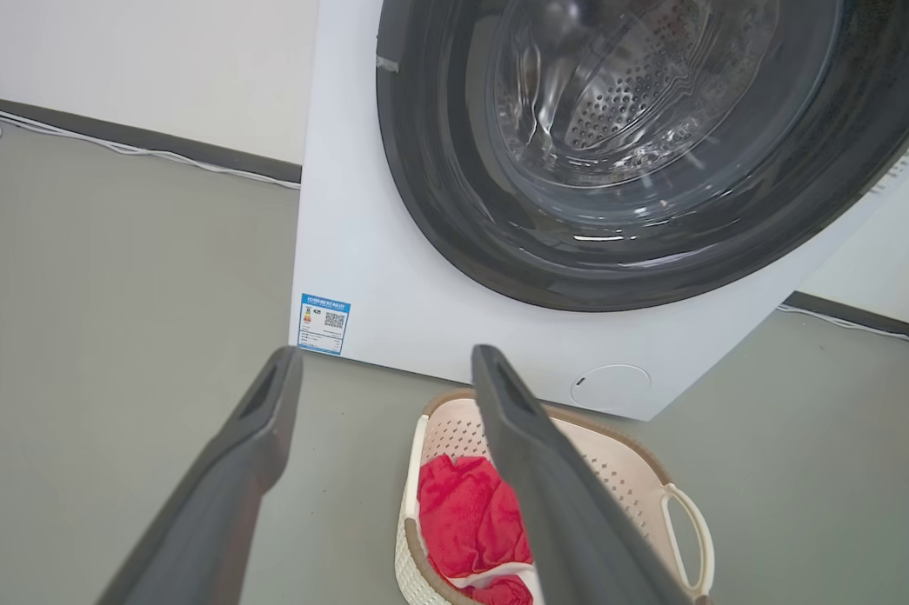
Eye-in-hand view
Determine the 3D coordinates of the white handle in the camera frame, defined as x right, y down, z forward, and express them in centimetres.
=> (30.8, 18.4, 46.5)
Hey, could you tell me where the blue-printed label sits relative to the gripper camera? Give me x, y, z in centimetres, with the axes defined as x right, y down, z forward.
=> (-11.1, -2.1, 64.4)
